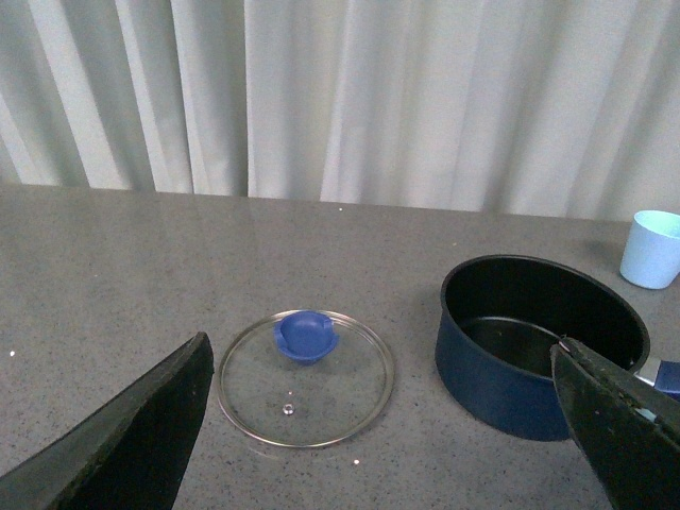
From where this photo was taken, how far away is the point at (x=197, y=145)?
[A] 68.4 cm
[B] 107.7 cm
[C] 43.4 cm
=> A
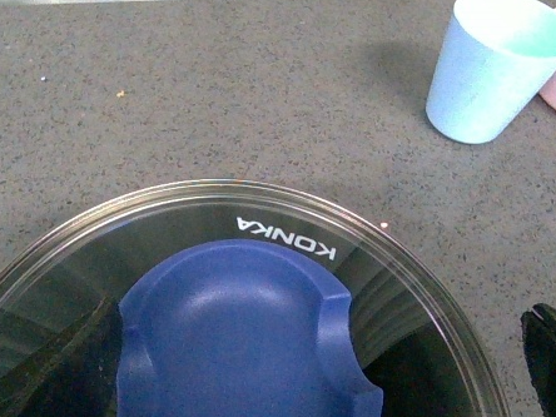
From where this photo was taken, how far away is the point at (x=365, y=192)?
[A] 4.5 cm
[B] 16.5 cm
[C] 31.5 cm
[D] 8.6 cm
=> C
